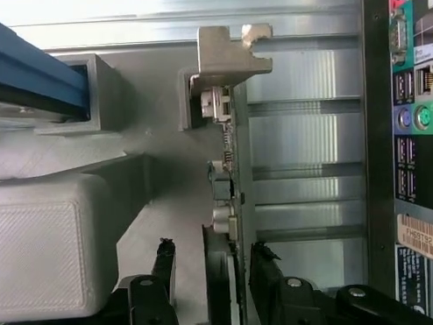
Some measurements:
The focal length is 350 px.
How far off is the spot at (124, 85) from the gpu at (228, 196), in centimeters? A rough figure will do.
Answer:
about 11 cm
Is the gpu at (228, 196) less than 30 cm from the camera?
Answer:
yes
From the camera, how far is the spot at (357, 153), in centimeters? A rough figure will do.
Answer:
about 22 cm
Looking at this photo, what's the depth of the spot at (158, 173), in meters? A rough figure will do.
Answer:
about 0.21 m
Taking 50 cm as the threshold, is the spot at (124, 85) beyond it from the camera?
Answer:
no
